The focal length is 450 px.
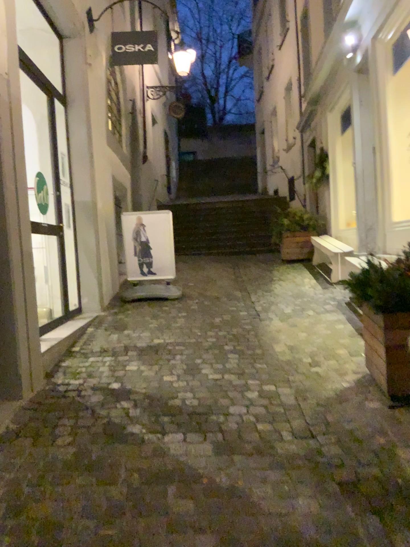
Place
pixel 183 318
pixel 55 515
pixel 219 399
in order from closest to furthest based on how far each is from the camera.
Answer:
pixel 55 515, pixel 219 399, pixel 183 318

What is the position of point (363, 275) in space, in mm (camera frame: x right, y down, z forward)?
(940, 48, 2684)

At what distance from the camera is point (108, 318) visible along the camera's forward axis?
486cm

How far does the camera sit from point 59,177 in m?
4.70

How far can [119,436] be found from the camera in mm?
2418

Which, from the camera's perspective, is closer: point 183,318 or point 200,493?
point 200,493

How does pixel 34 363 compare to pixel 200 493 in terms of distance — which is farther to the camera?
pixel 34 363

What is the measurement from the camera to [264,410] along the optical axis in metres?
2.69

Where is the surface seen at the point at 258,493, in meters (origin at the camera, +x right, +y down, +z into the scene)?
(0.23, 0.96, 1.93)

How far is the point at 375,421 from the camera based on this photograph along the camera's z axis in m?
2.46

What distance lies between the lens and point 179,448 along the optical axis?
2279mm

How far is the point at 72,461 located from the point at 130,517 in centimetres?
51

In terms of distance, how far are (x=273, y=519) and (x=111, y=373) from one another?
5.96 feet

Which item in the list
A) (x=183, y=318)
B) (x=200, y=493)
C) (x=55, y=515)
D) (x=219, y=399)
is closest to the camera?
(x=55, y=515)

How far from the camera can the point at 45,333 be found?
385 centimetres

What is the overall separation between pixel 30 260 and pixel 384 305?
2.24m

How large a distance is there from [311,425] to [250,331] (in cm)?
183

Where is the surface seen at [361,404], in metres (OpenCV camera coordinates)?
(0.92, 0.80, 2.66)

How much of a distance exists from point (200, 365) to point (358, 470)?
1.57 meters

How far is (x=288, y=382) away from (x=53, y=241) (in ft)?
8.81

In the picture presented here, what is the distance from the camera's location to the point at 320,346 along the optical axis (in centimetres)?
370

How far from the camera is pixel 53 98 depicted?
4.61m
